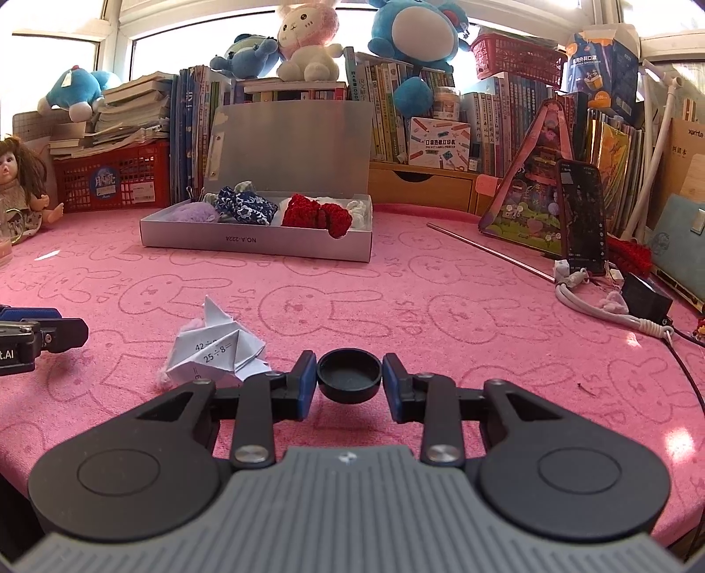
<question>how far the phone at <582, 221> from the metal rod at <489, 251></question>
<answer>14.8 centimetres</answer>
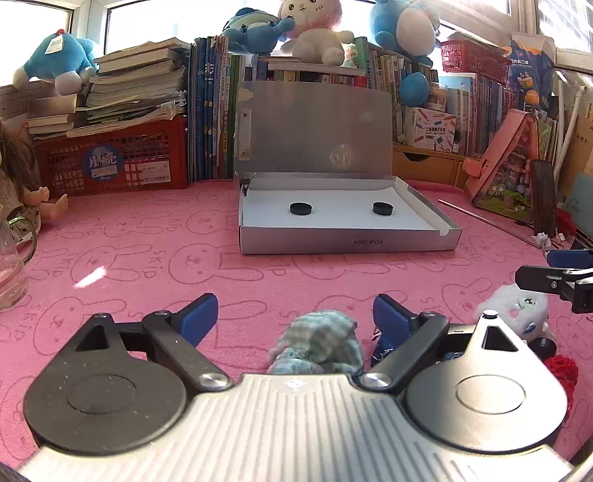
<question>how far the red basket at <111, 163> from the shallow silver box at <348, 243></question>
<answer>48.4 centimetres</answer>
